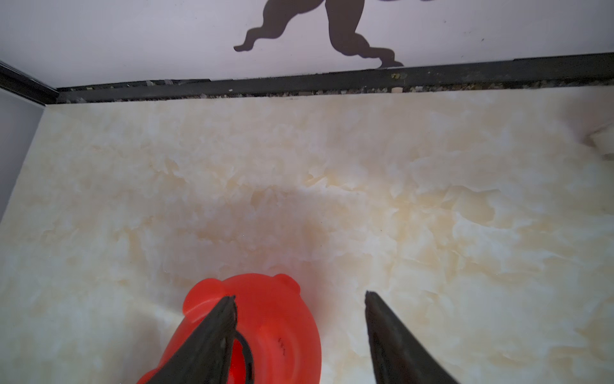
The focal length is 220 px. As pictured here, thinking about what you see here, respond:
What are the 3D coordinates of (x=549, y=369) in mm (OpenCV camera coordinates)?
(171, 118, 147)

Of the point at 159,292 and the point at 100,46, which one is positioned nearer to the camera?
the point at 159,292

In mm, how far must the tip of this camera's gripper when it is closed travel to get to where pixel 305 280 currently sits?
113

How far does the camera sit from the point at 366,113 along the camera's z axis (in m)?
0.223

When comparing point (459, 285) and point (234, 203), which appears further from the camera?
point (234, 203)

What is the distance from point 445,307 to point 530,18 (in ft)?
0.778

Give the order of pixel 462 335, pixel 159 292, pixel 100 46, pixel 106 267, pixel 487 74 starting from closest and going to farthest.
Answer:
pixel 462 335 < pixel 487 74 < pixel 159 292 < pixel 106 267 < pixel 100 46

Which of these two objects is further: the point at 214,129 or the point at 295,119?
the point at 214,129

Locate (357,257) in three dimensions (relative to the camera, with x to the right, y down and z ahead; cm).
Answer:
(5.3, 6.1, 19.6)

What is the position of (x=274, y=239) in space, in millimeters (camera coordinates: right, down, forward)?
(-25, 52, 221)

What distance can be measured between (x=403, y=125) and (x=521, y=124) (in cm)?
9.2

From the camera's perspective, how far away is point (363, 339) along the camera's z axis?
0.180 m

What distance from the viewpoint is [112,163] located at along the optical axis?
12.33 inches

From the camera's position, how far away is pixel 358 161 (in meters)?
0.214

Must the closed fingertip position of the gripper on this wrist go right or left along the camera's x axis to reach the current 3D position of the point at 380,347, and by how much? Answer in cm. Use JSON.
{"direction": "right", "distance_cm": 3.0}

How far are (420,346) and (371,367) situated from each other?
141mm

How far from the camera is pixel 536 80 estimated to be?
196 mm

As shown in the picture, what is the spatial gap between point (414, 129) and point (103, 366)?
41.2 cm

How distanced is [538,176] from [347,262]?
0.544 feet

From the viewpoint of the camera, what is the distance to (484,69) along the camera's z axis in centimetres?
21.4

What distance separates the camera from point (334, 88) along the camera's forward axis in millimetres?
250

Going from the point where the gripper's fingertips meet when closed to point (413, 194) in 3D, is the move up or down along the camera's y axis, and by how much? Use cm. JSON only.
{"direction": "up", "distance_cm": 4.3}

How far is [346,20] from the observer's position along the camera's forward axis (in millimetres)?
212

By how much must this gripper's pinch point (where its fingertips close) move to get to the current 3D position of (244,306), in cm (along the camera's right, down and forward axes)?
(-3.4, 2.0, 3.9)

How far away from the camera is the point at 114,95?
0.355 meters

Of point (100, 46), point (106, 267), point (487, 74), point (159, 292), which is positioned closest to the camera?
point (487, 74)

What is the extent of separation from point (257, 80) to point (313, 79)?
0.081 m
